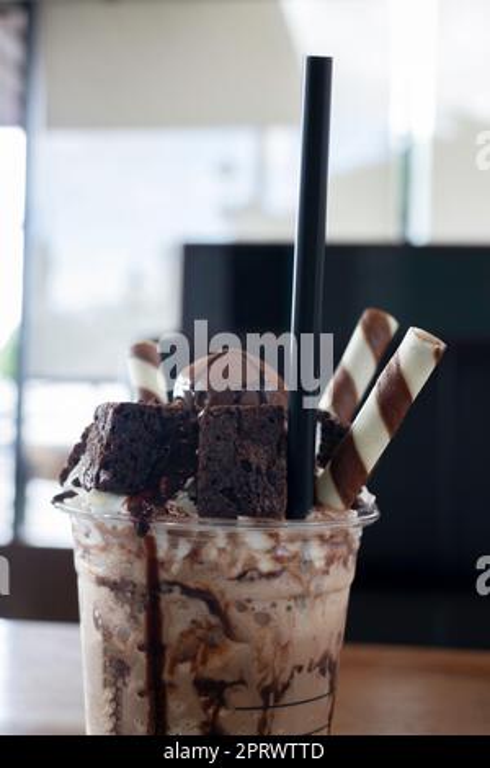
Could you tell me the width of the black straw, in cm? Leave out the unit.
0.8
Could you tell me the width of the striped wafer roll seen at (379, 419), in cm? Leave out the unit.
1.3
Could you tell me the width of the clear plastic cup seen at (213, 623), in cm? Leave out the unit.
8.0
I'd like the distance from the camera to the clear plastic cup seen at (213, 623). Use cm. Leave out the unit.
44.1
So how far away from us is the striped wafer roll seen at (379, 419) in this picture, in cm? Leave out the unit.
45.8
